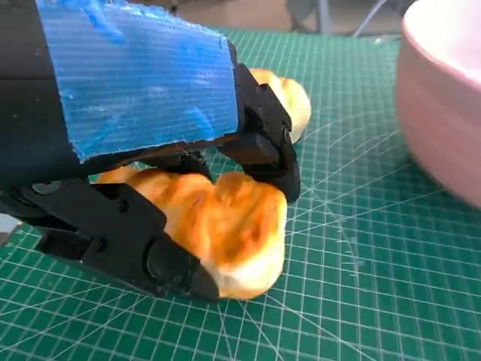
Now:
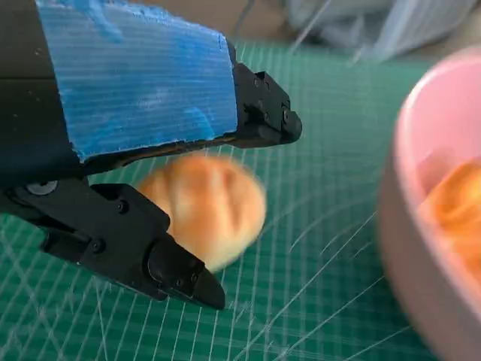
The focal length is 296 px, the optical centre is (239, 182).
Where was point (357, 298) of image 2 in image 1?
[384, 176]
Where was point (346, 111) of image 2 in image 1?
[372, 72]
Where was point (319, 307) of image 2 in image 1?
[352, 180]
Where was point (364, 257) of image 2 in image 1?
[389, 154]
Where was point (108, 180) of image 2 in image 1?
hidden
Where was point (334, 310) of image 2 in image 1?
[365, 182]
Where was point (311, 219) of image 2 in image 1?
[345, 131]
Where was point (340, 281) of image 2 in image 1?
[370, 167]
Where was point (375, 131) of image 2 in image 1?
[396, 84]
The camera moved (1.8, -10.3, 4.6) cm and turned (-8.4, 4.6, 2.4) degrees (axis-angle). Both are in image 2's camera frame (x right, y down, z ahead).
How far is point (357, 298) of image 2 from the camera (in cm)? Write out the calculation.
Match in image 1: (384, 176)
Lens distortion: small
Corrected for the turn = (384, 176) rotated by (8.4, -4.6, -2.4) degrees = (356, 128)
Parallax in y = 128 - 298 = -170 px
Pixels from centre = 128 - 182 = -54 px
Depth = (focal length × move down - pixels from centre × move ahead) / parallax = (296 × (-10.3) - (-54) × 4.6) / (-170) = (-3048.8 - (-248.4)) / (-170) = -2800.4 / (-170) = 16.5 cm
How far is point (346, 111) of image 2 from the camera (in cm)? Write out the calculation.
Match in image 1: (372, 72)
Lens distortion: small
Corrected for the turn = (372, 72) rotated by (8.4, -4.6, -2.4) degrees = (347, 19)
Parallax in y = 19 - 111 = -92 px
Pixels from centre = 19 - 182 = -163 px
Depth = (focal length × move down - pixels from centre × move ahead) / parallax = (296 × (-10.3) - (-163) × 4.6) / (-92) = (-3048.8 - (-749.8)) / (-92) = -2299 / (-92) = 25.0 cm
